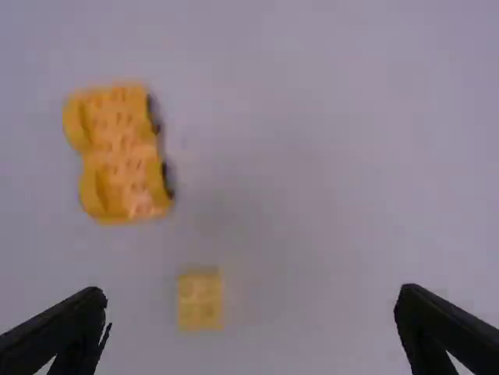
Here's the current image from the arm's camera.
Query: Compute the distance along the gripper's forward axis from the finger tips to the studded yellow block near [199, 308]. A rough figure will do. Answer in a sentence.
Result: The approach depth from the fingertips to the studded yellow block near [199, 308] is about 9 centimetres.
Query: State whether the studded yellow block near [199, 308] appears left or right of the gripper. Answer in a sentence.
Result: Compared with the jaws, the studded yellow block near [199, 308] is off to the left.
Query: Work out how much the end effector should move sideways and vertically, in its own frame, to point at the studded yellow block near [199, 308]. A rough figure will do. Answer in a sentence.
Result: The in-plane displacement from the gripper axis to the studded yellow block near [199, 308] amounts to 4 centimetres to the left and 10 centimetres down.
